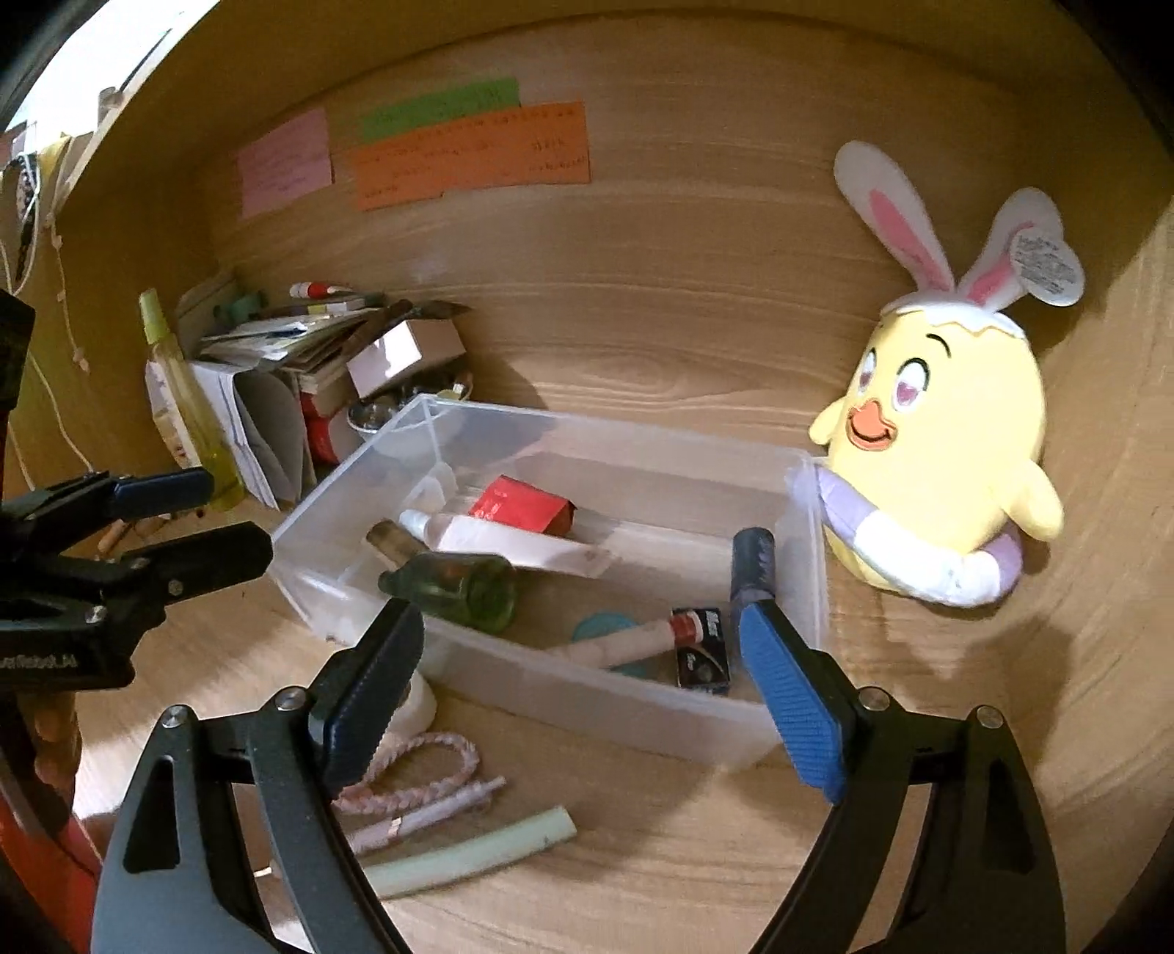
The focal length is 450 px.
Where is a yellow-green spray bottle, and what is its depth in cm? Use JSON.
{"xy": [191, 412], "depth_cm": 28.3}
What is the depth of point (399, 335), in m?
0.308
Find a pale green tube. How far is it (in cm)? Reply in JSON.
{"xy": [478, 852], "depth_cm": 13.6}
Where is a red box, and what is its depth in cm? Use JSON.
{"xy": [525, 507], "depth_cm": 27.7}
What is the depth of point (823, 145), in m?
0.201
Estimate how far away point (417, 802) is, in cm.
15.4
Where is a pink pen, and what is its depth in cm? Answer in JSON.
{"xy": [426, 815], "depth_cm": 15.1}
